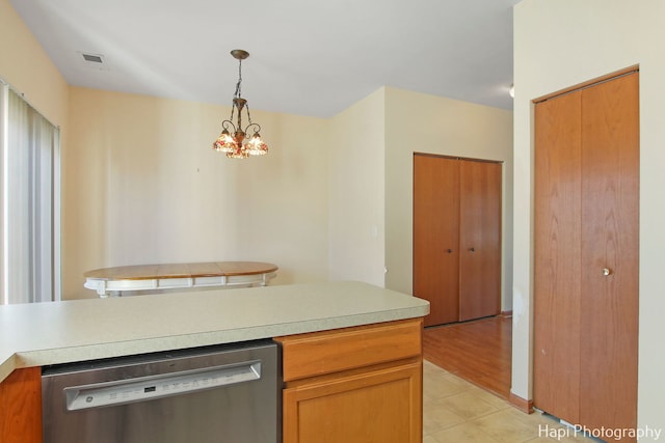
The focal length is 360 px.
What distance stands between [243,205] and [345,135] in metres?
1.51

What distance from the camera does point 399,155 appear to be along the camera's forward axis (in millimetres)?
3727

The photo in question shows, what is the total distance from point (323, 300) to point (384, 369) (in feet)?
1.16

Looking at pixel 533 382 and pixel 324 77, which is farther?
pixel 324 77

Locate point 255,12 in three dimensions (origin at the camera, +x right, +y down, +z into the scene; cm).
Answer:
(-51, -137, 238)

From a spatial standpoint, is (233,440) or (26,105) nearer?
(233,440)

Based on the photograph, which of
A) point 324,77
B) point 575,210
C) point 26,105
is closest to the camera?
point 575,210

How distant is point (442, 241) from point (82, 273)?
3.82 meters

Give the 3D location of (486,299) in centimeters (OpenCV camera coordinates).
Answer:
(187, 95, 439)

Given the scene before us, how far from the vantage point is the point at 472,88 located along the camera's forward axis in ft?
12.2

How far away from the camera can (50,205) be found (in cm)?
319

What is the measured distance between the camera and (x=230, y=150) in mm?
2910

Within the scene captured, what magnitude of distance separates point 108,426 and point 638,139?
239 centimetres

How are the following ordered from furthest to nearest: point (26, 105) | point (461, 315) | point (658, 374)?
point (461, 315) > point (26, 105) > point (658, 374)

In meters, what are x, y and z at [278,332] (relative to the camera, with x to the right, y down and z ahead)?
(-0.17, 0.35, 1.15)

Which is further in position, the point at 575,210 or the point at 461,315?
the point at 461,315

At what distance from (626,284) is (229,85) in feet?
11.5

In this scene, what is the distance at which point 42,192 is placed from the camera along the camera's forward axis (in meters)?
3.05

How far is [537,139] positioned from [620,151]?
48cm

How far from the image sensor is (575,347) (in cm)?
202

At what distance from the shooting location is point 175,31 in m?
2.60

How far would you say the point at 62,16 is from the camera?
2.42m

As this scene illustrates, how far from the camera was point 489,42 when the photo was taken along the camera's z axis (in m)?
2.77
